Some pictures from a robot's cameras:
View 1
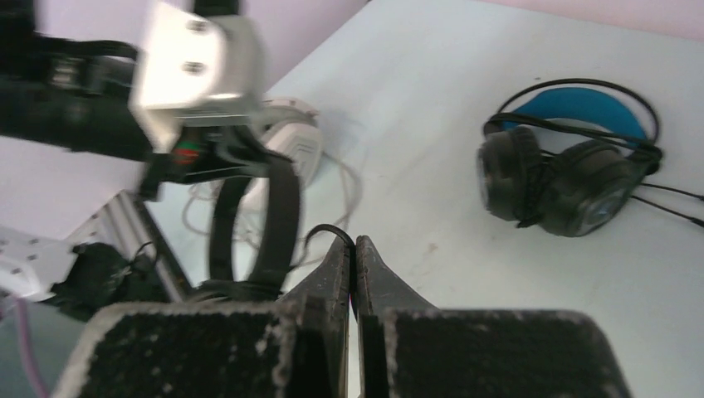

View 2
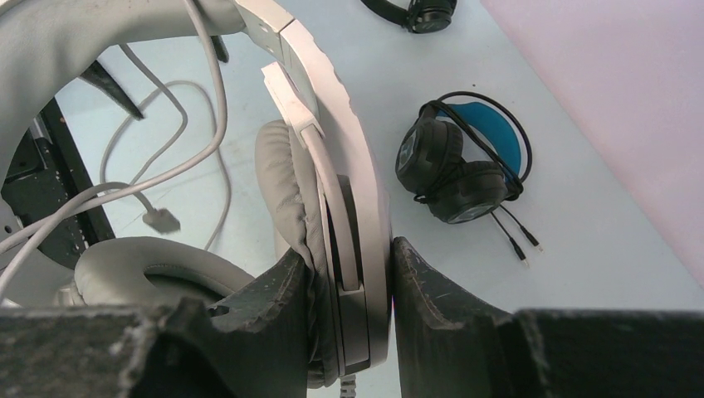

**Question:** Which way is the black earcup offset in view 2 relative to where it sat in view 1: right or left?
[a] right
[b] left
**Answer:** b

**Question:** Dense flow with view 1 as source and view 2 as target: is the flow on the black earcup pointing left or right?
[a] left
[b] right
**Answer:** a

